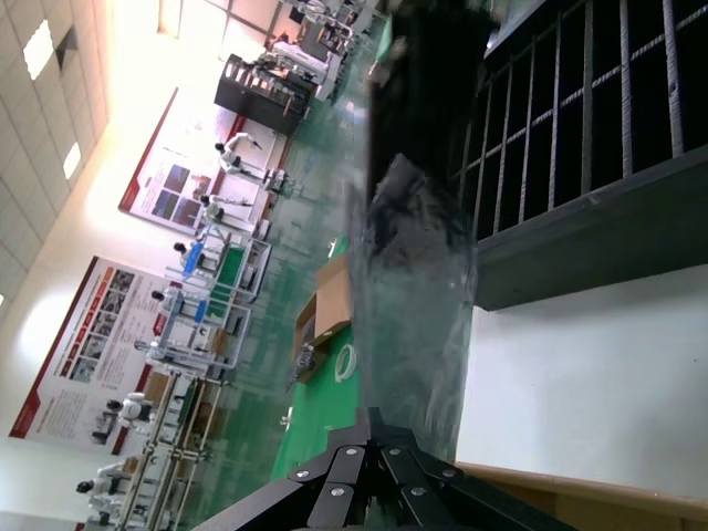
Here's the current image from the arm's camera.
The distance between the lens and the spot at <125, 166> is 24 feet.
Measured in 3D, the distance from the spot at <321, 108> to the spot at <520, 218> is 24 feet.
From the spot at <125, 166> to the spot at <644, 486> it is 28 feet.
